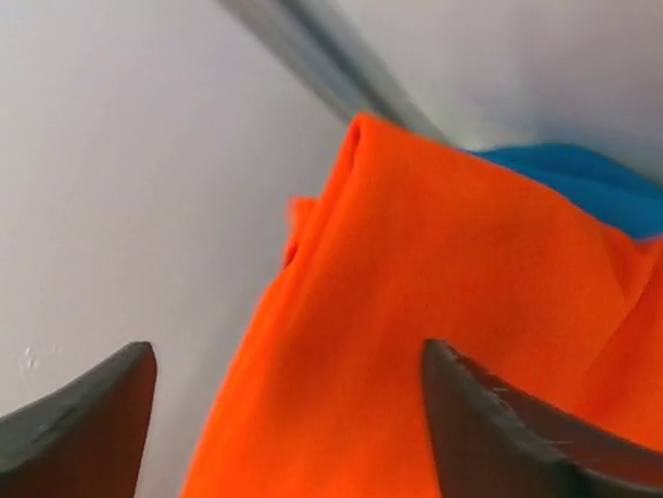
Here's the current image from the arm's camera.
Input: How far away from the viewer does pixel (197, 159) sit in mm? No need to be exact.
Output: Roughly 320 millimetres.
Input: I wonder if pixel (79, 341) is further away from the camera than pixel (323, 102).
Output: no
Input: Is pixel (514, 480) nearer than 200 millimetres to the camera or not?
Output: yes
Input: How far is pixel (79, 341) away from pixel (476, 94) in mm? No need to be exact.
Output: Around 239 millimetres, point to point.
Input: Distance of pixel (476, 94) from the lens in mm? No need to be exact.
Output: 304 millimetres.
Input: need distance pixel (197, 159) to pixel (323, 102)
[mm] No need to be exact.
Output: It comes to 90 millimetres.
Input: Would you say pixel (105, 45) sits under 100 millimetres away from the camera?
Output: no
